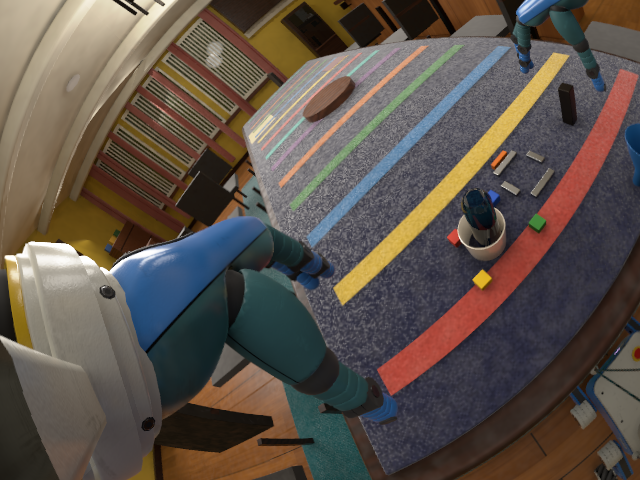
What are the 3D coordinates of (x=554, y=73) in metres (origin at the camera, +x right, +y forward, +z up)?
(0.754, 0.491, 0.535)

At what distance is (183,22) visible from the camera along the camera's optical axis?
309.2cm

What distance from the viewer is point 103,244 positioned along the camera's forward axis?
4.06 m

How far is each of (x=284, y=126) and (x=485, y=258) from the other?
1.84 m

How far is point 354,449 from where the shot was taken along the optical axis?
1062 mm

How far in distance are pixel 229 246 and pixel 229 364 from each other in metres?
1.56

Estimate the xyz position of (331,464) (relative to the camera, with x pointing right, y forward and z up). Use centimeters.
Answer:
(6.2, 107.7, -121.5)

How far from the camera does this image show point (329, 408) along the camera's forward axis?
931 mm

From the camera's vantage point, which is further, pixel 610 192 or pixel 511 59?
pixel 511 59

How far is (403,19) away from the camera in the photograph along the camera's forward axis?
181.2 centimetres

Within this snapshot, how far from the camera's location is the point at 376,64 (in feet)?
4.63

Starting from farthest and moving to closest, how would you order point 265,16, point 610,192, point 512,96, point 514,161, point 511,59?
point 265,16 > point 511,59 > point 512,96 > point 514,161 > point 610,192

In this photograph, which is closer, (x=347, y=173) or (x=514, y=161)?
(x=514, y=161)

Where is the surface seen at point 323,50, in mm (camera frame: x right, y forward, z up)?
(67, 4207, 3641)

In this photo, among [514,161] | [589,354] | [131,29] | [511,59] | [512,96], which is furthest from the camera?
[131,29]

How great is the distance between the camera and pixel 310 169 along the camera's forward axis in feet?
4.00

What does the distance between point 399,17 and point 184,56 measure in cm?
394.5

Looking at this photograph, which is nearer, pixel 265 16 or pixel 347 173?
pixel 347 173

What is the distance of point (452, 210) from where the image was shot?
0.59m

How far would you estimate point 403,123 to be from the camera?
90.8 centimetres

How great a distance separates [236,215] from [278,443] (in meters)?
2.01

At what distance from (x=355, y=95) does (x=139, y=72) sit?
14.754ft

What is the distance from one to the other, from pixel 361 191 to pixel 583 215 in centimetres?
66.4
